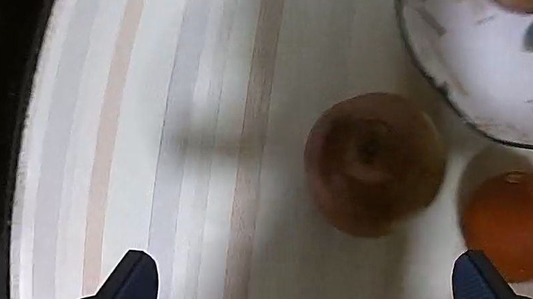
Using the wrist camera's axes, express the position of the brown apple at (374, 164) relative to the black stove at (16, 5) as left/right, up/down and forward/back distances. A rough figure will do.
right: 9 inches, then down: 4 inches, then back: 3 inches
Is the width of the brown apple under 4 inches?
yes
